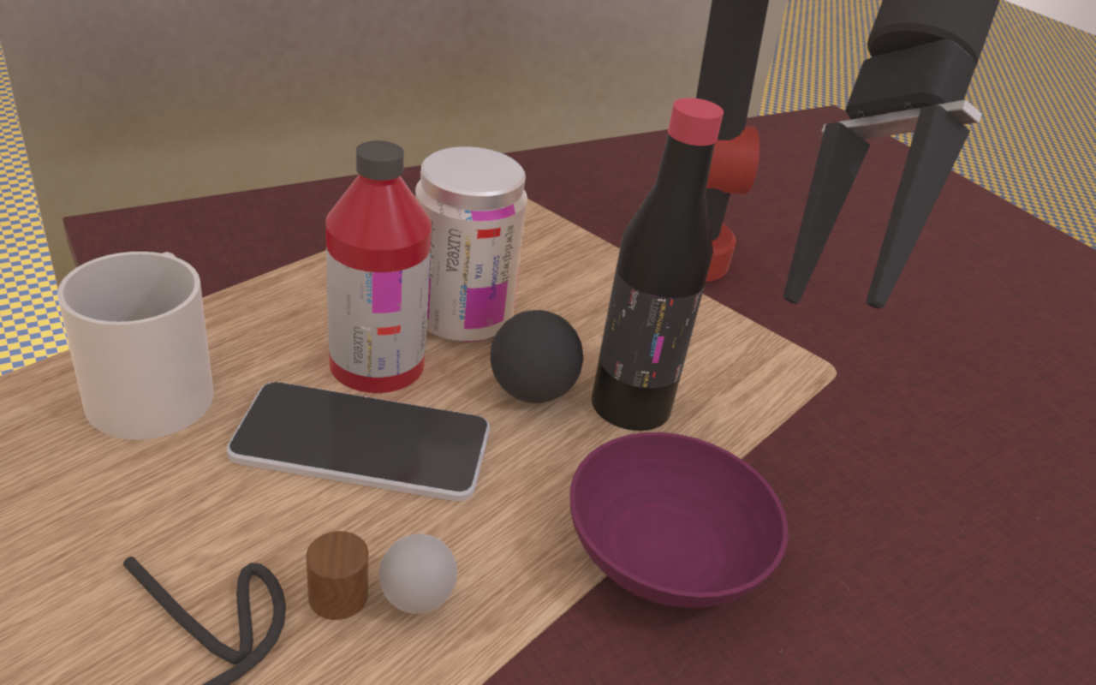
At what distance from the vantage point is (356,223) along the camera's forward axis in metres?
0.591

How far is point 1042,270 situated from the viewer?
93.6cm

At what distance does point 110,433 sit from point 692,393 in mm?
406

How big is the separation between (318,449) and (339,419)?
31mm

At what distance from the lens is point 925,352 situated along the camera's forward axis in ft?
2.595

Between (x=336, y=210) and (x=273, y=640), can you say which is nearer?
(x=273, y=640)

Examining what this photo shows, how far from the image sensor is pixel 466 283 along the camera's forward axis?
0.683 meters

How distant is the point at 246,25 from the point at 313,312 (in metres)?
0.372

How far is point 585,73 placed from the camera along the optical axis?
46.36 inches

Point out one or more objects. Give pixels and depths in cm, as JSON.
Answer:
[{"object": "mug", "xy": [142, 356], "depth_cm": 56.3}, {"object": "ball", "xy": [536, 356], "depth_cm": 63.1}]

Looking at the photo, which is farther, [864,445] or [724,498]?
[864,445]

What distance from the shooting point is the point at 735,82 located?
754 millimetres

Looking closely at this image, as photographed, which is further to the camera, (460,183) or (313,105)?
(313,105)

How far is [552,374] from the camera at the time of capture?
0.636 meters

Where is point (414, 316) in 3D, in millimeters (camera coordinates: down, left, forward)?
(-18, 92, 639)

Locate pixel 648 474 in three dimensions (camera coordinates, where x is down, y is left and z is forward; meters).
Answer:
(0.086, -0.066, 0.606)

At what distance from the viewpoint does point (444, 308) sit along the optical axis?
27.51 inches

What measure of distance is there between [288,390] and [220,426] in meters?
0.051
